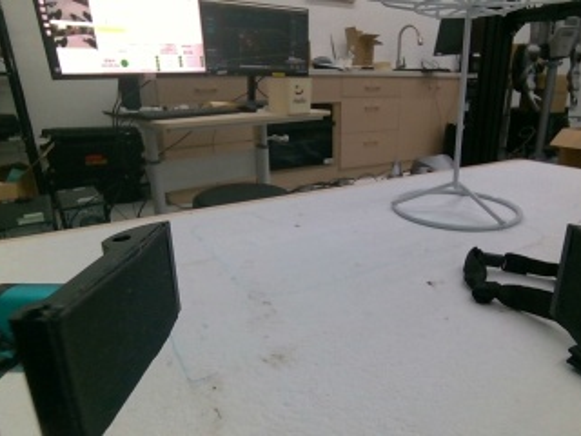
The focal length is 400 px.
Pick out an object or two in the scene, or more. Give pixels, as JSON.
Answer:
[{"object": "black bow tie", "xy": [505, 277]}]

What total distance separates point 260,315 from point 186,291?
0.062m

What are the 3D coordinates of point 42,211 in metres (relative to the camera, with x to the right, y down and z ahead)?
(-0.841, -0.022, 1.418)

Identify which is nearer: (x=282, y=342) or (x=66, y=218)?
(x=282, y=342)

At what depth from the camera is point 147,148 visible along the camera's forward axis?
1763 millimetres

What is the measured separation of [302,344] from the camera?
21.5cm

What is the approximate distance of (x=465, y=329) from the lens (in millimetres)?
220

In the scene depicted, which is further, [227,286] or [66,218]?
[66,218]

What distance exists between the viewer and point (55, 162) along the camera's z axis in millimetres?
2450

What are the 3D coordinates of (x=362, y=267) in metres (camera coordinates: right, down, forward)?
(0.056, 0.038, 0.300)

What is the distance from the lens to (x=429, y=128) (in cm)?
328.8

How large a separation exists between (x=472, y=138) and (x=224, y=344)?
2.118m

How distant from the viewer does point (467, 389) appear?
0.177 meters

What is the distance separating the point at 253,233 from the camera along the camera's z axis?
14.71 inches

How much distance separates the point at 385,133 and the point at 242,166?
148.9 cm

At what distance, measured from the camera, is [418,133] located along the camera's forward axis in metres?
3.260

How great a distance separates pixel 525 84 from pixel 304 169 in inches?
78.52

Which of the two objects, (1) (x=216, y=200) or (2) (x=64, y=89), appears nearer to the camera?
(1) (x=216, y=200)
